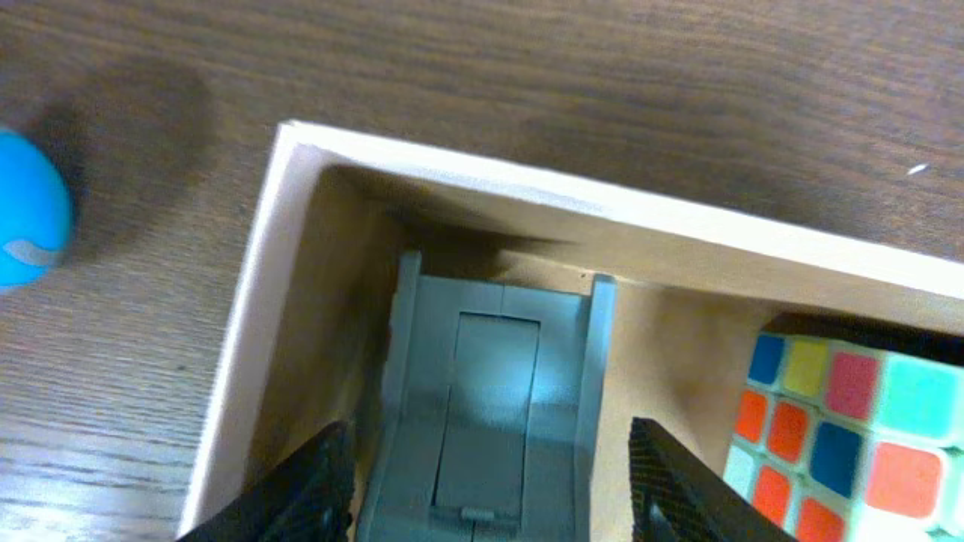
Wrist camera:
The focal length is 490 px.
Question: For the blue ball at (35, 197), what's the left/right correction for the gripper in centimetres? A rough figure will do.
Answer: 13 cm left

Question: What is the depth gap between the gripper fingertips and the blue ball at (35, 197), along the approach direction only in centimetres? A rough figure will do.
Answer: 7 cm

